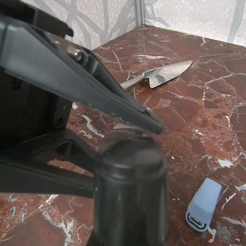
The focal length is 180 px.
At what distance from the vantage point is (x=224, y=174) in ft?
0.887

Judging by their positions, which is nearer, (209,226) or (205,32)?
(209,226)

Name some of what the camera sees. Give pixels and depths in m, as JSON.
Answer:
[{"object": "light-blue stapler", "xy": [203, 204], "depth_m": 0.212}]

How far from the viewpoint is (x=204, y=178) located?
272mm

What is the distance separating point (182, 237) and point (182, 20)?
2.179ft

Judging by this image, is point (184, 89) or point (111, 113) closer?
point (111, 113)

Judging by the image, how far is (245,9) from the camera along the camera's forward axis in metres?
0.490

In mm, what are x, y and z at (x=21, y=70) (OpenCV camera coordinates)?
(-45, -22, 78)

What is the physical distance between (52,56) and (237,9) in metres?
0.628

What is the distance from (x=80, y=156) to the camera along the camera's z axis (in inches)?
5.11

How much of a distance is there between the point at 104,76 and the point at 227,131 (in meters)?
0.290

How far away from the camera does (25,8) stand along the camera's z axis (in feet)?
0.299

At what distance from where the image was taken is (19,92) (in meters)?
0.095

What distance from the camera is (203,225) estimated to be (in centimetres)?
22.8

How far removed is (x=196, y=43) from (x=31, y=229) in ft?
1.996

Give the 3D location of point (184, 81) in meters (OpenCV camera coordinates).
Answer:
(0.152, -0.097, 0.438)

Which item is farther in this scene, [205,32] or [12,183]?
[205,32]

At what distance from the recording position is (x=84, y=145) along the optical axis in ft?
0.443
